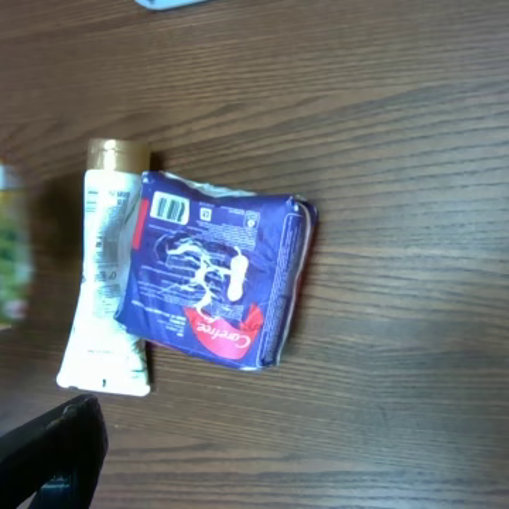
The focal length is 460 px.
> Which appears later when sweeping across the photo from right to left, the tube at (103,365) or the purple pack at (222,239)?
the tube
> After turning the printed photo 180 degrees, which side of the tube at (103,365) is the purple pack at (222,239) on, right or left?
left
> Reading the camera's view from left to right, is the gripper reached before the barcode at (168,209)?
no
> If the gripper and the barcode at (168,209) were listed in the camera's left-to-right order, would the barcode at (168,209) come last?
no
